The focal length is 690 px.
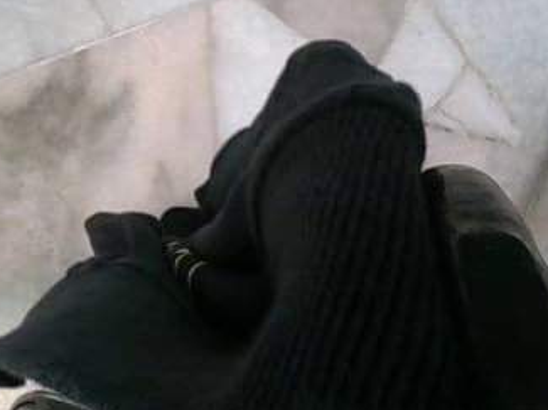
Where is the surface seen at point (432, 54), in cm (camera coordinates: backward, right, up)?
(-67.4, 15.7, 14.9)

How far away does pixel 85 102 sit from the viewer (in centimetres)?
62.7

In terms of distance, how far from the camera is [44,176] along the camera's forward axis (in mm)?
621

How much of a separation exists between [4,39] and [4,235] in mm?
175

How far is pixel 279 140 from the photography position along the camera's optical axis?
2.88 inches

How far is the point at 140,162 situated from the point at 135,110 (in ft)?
0.158

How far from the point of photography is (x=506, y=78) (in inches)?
27.05

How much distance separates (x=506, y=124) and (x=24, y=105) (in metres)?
0.466

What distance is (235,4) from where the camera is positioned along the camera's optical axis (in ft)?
2.117

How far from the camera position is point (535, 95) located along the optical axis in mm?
692

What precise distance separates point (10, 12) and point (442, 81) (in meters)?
0.411

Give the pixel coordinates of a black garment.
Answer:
(316, 260)

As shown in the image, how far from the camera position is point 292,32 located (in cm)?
65.1

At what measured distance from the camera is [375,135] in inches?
2.72

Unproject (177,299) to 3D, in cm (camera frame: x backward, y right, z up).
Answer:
(-10.3, -1.5, -1.4)
